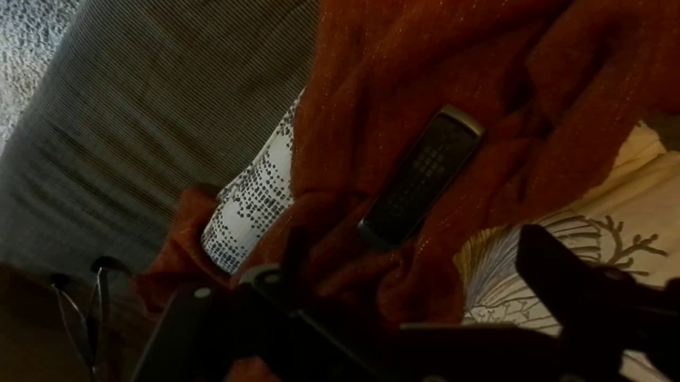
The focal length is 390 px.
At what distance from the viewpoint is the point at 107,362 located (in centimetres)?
76.2

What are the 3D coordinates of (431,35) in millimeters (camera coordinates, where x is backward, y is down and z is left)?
(-335, -136, -76)

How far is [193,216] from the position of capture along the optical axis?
581 millimetres

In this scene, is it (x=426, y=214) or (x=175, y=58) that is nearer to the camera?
(x=426, y=214)

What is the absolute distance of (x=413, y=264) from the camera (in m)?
0.365

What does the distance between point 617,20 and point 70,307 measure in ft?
3.129

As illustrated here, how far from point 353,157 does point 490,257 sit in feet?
0.514

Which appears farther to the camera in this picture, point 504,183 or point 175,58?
point 175,58

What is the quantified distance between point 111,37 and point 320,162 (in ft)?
1.334

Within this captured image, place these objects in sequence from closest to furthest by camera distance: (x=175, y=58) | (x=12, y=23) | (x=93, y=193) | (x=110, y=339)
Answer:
(x=175, y=58)
(x=93, y=193)
(x=110, y=339)
(x=12, y=23)

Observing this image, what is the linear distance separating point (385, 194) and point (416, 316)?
123 mm

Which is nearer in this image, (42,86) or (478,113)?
(478,113)

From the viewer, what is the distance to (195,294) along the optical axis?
0.105m

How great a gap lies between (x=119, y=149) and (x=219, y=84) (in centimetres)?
20.7

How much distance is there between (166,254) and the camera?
62.0 cm

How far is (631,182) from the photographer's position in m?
0.322

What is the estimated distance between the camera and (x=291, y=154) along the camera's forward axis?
441 mm

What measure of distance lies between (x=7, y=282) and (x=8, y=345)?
0.133 metres

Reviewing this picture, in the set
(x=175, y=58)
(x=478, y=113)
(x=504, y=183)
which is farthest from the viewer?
(x=175, y=58)

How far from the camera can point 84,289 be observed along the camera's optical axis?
784 mm

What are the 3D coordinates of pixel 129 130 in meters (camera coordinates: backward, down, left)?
(-0.614, -0.099, 0.335)

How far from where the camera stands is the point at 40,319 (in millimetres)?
750

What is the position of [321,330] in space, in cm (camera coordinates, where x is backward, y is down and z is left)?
(-8.6, 3.0, 0.5)
